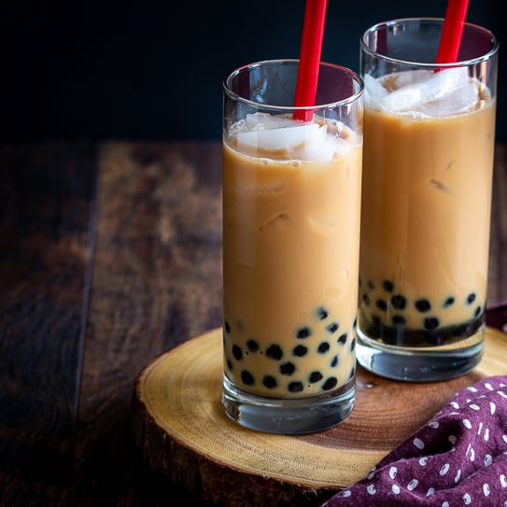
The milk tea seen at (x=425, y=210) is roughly 2.4 in across.
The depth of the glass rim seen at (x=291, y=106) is 31.2 in.
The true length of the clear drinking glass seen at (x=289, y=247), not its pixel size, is 6.6 in.
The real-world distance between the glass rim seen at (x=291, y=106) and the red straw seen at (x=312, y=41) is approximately 1.7 in.
